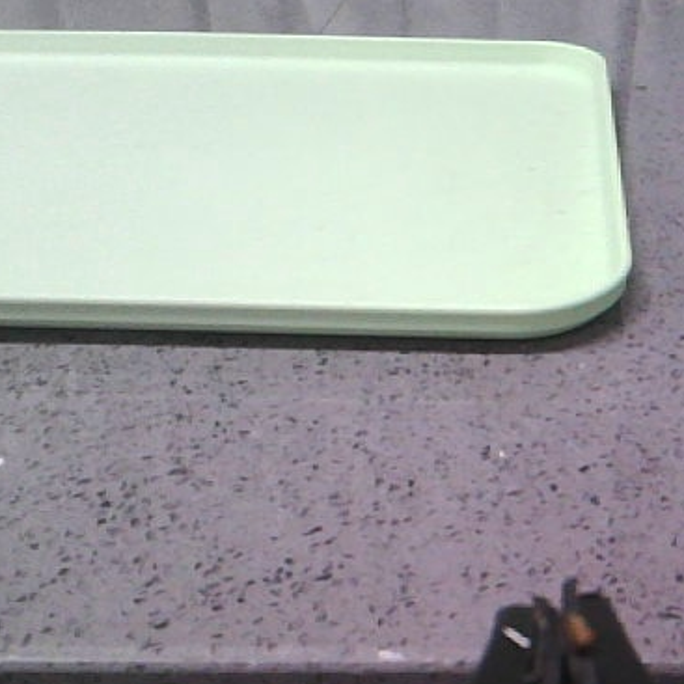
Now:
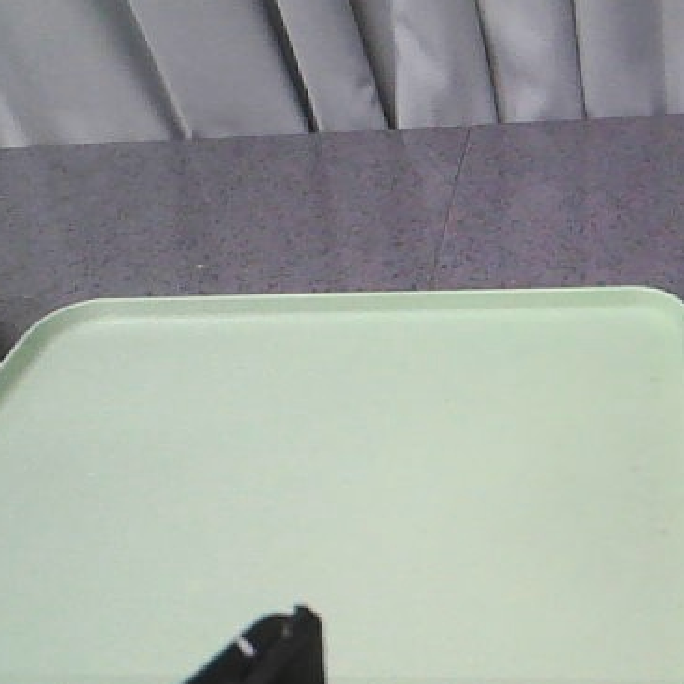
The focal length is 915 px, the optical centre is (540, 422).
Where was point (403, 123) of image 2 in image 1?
out of view
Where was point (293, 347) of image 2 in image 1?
[131, 73]
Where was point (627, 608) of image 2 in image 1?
[511, 263]
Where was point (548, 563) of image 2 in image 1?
[418, 230]
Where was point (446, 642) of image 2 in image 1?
[276, 282]
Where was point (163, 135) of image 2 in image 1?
out of view
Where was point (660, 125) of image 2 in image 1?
out of view
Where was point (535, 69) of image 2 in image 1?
out of view
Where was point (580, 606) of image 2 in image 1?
[453, 261]
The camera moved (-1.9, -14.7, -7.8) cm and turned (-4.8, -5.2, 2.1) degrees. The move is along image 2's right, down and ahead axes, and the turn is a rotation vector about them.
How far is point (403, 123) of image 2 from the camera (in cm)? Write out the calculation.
In image 1: out of view, so can't triangulate
Estimated depth ≈ 73.7 cm
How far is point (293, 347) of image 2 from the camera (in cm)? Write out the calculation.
In image 1: (131, 73)
Lens distortion: small
Corrected for the turn = (131, 73) rotated by (4.8, 5.2, -2.1) degrees = (201, 11)
Parallax in y = 11 - 347 = -336 px
Pixels from centre = 11 - 422 = -411 px
Depth = (focal length × move down - pixels from centre × move ahead) / parallax = (915 × (-14.7) - (-411) × (-7.8)) / (-336) = (-13450.5 - 3205.8) / (-336) = -16656.3 / (-336) = 49.6 cm
